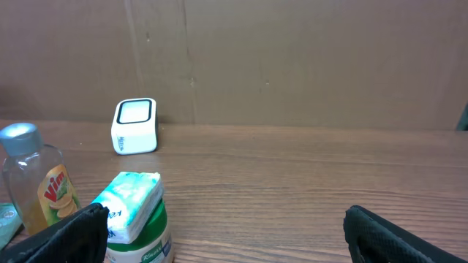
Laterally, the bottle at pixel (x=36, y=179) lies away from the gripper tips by 20.9 cm left.
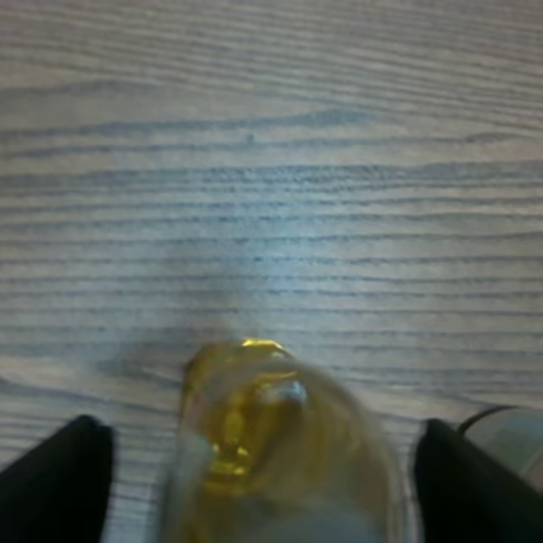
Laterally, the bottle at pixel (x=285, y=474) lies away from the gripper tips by 1.2 cm right.
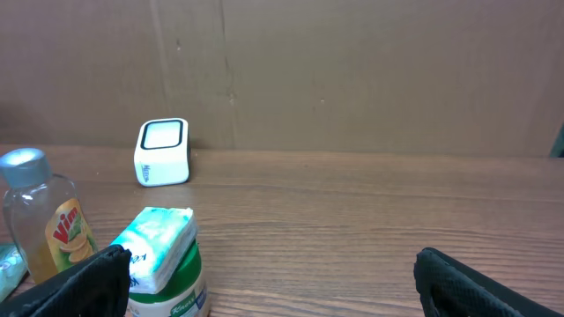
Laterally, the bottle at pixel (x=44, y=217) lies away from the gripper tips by 20.9 cm left.
